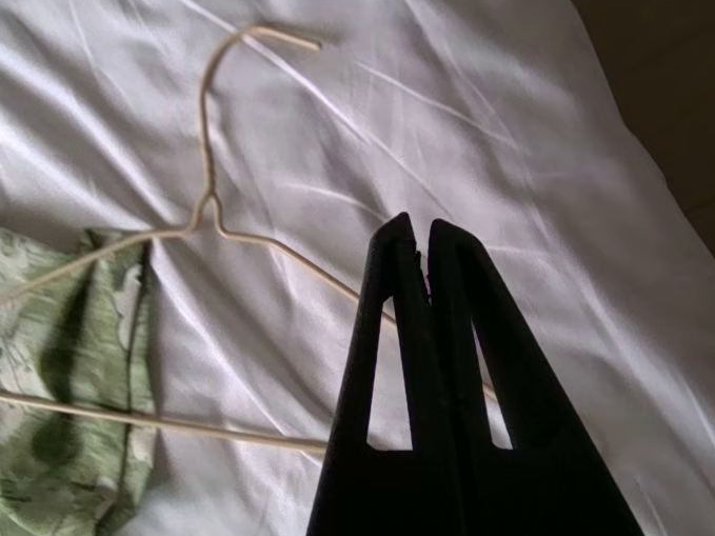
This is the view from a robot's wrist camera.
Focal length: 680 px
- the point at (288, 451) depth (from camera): 358 millimeters
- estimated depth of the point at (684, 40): 954 millimeters
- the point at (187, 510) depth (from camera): 373 millimeters
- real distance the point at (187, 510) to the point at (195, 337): 95 millimeters
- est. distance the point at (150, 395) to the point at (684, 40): 915 millimeters
